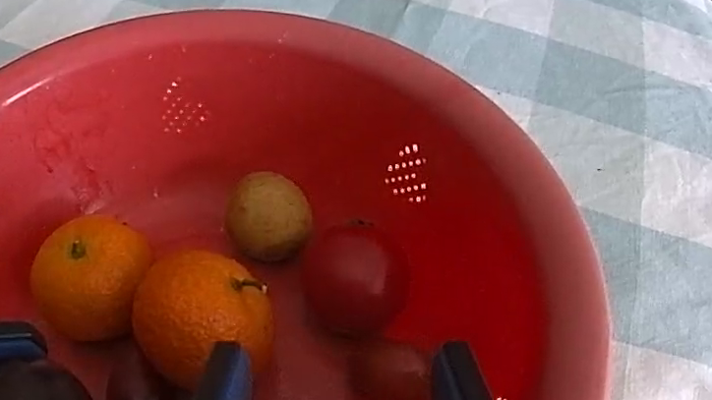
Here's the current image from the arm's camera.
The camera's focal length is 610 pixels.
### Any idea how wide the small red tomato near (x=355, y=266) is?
1.2 inches

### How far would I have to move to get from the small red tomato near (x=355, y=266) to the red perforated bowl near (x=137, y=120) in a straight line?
3.5 inches

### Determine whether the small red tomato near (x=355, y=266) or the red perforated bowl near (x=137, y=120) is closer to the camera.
The small red tomato

